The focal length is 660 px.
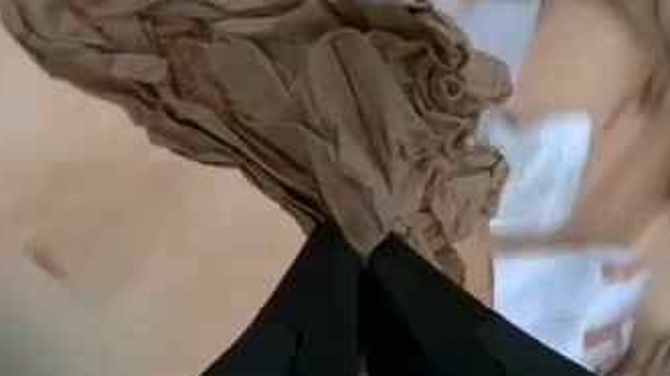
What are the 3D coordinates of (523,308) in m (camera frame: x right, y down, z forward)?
(0.090, 0.057, 0.325)

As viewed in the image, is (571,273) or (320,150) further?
(571,273)

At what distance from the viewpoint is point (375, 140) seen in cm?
11.0

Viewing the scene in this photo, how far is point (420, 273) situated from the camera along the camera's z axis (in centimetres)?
8.7

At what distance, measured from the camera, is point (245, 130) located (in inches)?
4.33

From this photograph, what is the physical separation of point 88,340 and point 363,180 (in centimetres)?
20.8

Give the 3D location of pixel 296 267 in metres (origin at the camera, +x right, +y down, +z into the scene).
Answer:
(-0.005, 0.010, 0.088)

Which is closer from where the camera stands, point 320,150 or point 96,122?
point 320,150

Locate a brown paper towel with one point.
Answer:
(276,96)

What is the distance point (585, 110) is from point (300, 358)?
31.2cm

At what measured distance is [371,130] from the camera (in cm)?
11.0

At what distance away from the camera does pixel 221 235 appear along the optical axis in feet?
0.946

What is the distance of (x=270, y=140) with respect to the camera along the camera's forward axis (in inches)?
4.29

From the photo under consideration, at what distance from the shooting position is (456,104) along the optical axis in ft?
0.379

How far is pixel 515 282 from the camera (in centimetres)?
32.7

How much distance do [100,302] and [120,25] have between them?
19.0cm

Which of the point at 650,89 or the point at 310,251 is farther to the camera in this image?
the point at 650,89

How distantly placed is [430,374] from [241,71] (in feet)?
0.205
